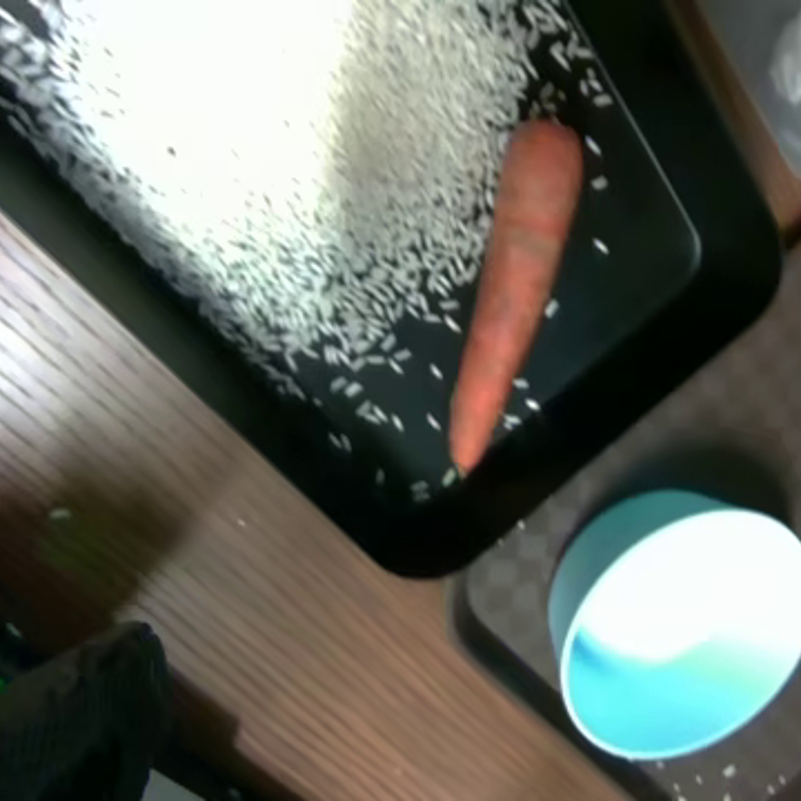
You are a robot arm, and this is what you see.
I'd like the real length of the carrot at pixel (541, 181), please. (Unit: cm) Just the number.

12.2

I need the width of the carrot at pixel (541, 181). (Unit: cm) Just the number.

2.4

Give the depth of the carrot at pixel (541, 181) relative to the camera. (Unit: cm) Just the number.

23.9

The black tray at pixel (659, 299) — depth (cm)? Just the number.

29.8

